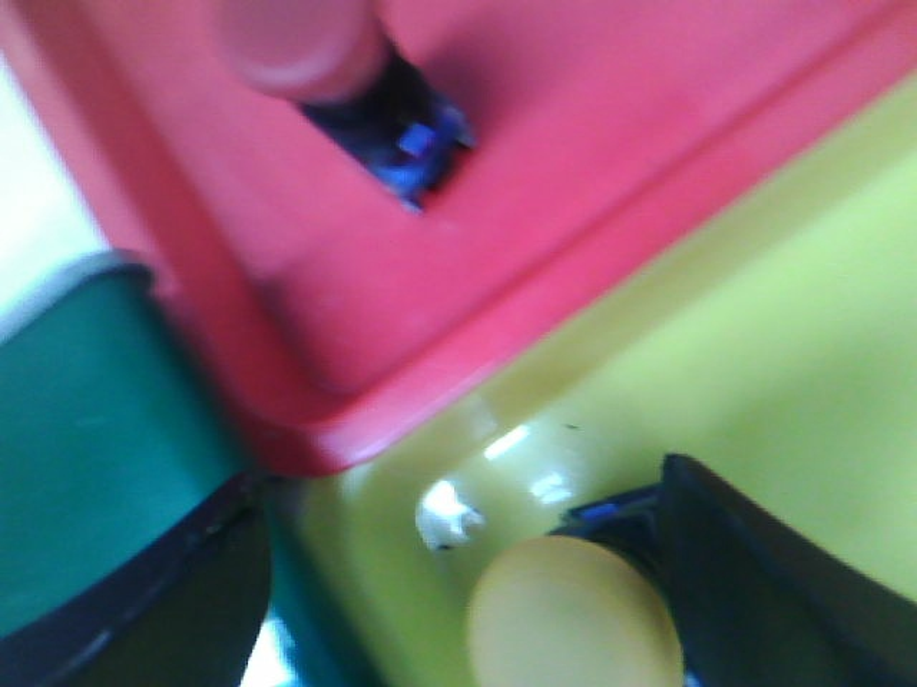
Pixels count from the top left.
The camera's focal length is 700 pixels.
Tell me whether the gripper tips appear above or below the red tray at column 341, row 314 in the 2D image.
Below

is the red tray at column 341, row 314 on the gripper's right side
Nope

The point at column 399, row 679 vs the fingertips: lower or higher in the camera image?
Lower

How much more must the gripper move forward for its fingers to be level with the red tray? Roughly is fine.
11 cm

